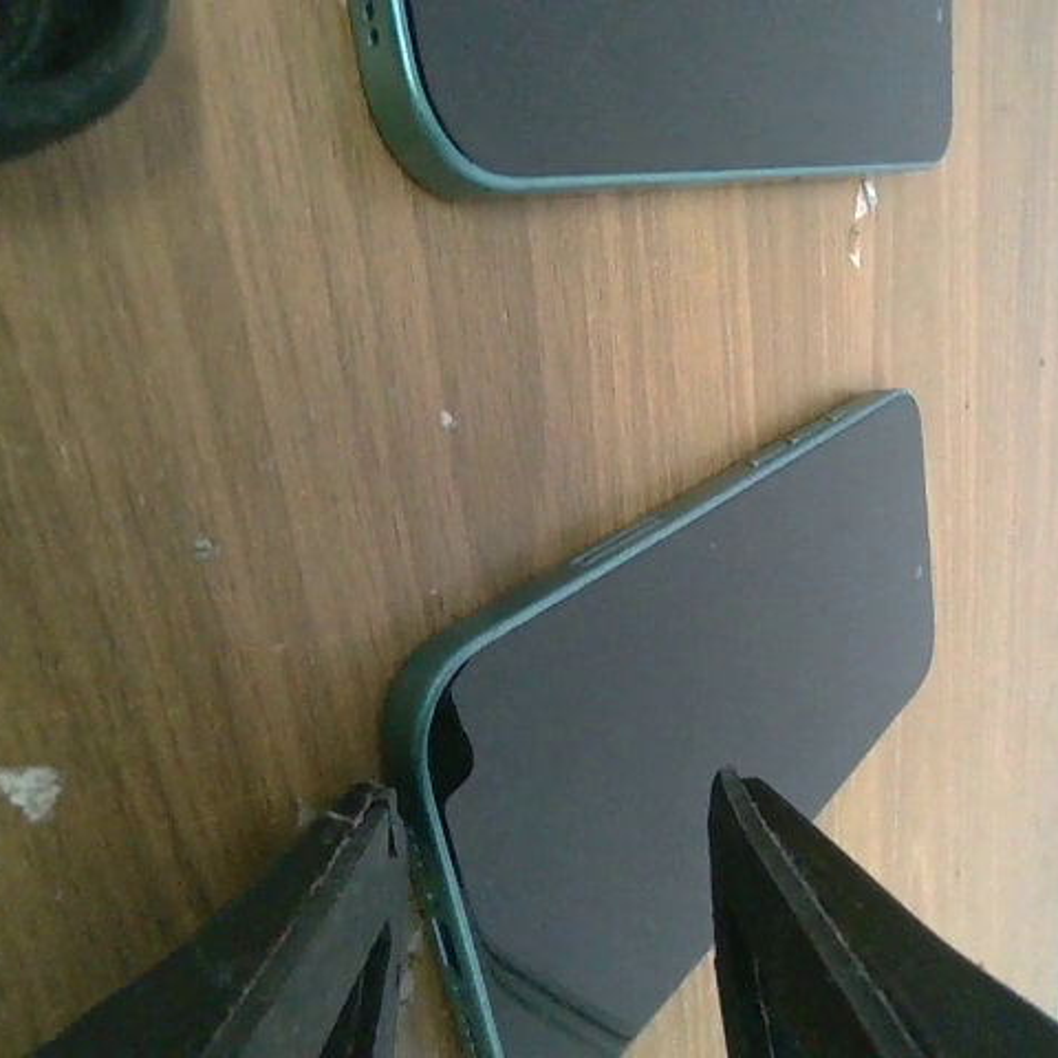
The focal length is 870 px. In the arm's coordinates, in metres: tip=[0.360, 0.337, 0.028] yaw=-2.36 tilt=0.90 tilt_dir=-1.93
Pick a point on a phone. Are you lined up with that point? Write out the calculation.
Phone: pixel (748, 629)
Spot straight below the gripper: (494, 804)
Gap right in the image ≈ 0.057 m
Gap up in the image ≈ 0.011 m
Image right, in the arm's axes = (cos(yaw), sin(yaw)) = (cos(-2.36), sin(-2.36)) = (-0.710, -0.704)
Image up, in the arm's axes = (-sin(yaw), cos(yaw)) = (0.704, -0.710)
Move = gap right × image right + gap up × image up = 0.057 × (-0.710, -0.704) + 0.011 × (0.704, -0.710) = (-0.033, -0.048) m
Goal = tip + move = (0.360, 0.337) + (-0.033, -0.048) = (0.327, 0.289) m
Length of the move = √((-0.033)² + (-0.048)²) = 0.058 m
Lined up (within 0.02 m)? 0.058 ≥ 0.02, so no
